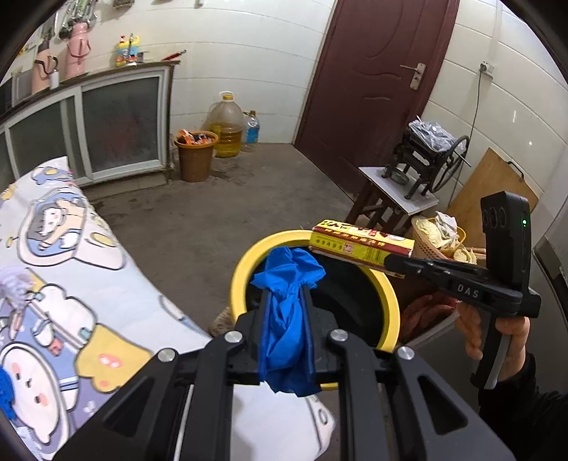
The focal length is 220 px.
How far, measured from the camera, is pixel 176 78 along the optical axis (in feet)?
3.559

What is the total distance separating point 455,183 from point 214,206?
4.166 feet

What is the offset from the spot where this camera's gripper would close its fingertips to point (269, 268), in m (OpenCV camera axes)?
(-0.009, -0.018, 0.005)

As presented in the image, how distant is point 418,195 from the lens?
32.62 inches

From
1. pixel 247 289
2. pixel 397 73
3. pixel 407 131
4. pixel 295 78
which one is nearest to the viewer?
pixel 247 289

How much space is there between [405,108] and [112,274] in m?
1.428

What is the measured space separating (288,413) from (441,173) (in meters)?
1.105

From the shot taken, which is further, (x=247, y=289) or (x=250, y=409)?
(x=247, y=289)

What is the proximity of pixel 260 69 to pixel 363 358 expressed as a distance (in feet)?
6.171

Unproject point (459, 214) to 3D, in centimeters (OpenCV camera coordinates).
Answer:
(82.6, -12.8, 77.0)

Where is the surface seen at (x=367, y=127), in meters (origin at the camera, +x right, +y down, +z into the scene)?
(0.559, -0.758, 1.230)

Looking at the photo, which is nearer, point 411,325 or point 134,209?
point 411,325

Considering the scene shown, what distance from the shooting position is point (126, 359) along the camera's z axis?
5.52 inches

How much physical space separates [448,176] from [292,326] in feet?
3.683

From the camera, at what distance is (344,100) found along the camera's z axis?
51.60 inches

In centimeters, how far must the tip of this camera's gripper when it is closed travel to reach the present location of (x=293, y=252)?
3.1

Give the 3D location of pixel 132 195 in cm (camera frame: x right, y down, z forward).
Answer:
(-88.6, -27.2, 103.2)

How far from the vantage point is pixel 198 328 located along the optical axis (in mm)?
207

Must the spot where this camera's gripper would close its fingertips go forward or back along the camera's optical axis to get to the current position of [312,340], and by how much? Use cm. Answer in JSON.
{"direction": "back", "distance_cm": 5.1}

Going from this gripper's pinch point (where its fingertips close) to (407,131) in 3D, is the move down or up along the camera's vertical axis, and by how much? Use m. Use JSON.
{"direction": "up", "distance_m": 0.476}

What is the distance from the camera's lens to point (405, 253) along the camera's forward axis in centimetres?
20.2

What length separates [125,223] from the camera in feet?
2.931

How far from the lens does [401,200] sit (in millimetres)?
749

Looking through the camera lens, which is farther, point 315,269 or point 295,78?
point 295,78

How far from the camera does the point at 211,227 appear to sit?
1.017m

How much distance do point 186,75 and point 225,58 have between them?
0.311 metres

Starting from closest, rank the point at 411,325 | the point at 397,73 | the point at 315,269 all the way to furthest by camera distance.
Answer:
the point at 315,269, the point at 411,325, the point at 397,73
